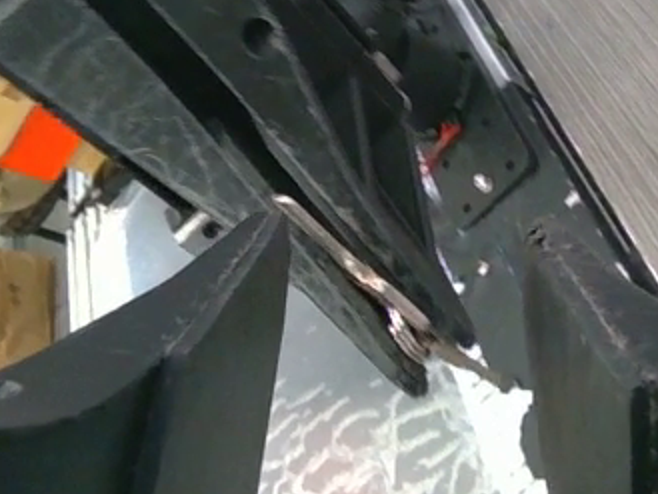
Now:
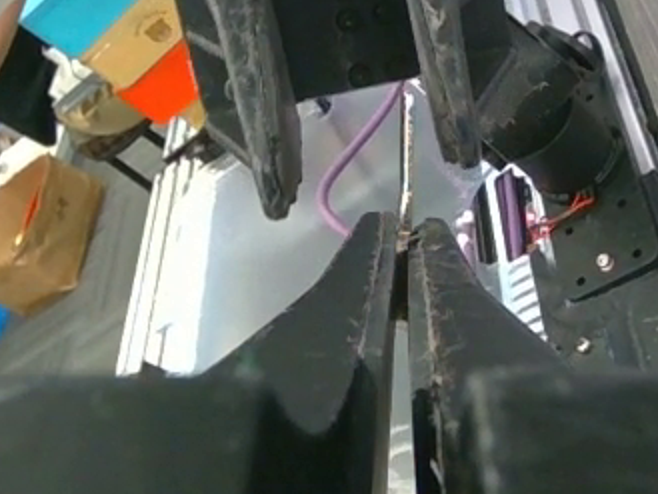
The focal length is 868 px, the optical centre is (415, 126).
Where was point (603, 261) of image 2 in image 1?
[481, 182]
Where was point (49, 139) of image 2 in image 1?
out of view
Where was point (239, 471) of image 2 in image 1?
on the gripper
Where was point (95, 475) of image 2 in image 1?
on the gripper
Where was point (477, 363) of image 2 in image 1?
on the gripper
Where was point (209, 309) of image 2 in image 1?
hidden
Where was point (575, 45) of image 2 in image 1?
out of view
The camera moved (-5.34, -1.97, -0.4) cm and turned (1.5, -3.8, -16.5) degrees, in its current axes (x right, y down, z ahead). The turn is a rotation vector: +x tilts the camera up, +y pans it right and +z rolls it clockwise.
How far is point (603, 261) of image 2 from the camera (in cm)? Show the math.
Same point in image 1: (481, 182)
Lens distortion: small
Without the rotation = (481, 182) rotated by (-1.5, 3.8, 16.5) degrees = (517, 230)
Parallax in x = 517 − 603 = -86 px
Pixels from centre = 517 − 415 = 102 px
Depth = (focal length × move right − pixels from centre × move ahead) ÷ parallax = (868 × (-5.34) − 102 × (-0.4)) ÷ (-86) = (-4635.12 − (-40.8)) ÷ (-86) = -4594.32 ÷ (-86) = 53.4 cm
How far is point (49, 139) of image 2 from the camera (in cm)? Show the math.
Same point in image 1: out of view, so can't triangulate
Depth ≈ 165.0 cm
